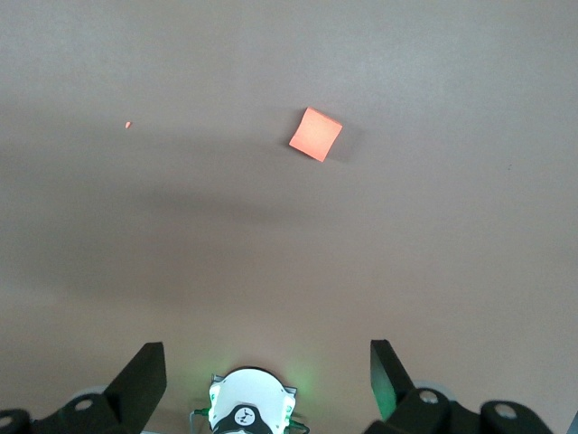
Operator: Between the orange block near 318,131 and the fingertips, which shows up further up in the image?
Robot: The orange block near 318,131
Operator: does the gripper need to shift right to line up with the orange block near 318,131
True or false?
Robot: True
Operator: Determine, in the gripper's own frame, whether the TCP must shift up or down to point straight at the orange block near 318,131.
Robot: Up
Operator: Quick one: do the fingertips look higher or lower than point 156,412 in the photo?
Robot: Higher
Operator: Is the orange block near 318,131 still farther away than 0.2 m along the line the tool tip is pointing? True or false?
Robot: True
